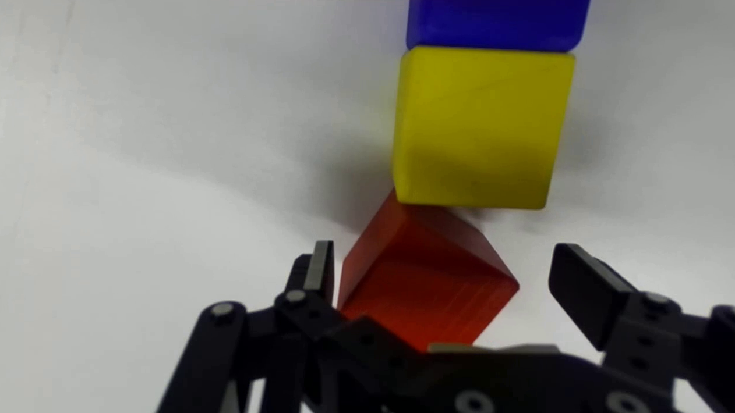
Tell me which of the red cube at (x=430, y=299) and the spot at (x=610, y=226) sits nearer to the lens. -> The red cube at (x=430, y=299)
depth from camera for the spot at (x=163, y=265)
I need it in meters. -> ~0.196 meters
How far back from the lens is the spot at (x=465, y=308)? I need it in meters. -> ~0.146 meters
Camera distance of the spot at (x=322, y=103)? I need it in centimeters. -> ~17.2 centimeters
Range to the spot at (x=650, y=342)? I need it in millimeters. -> ~90 millimeters
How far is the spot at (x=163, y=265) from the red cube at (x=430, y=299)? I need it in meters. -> ~0.134 meters
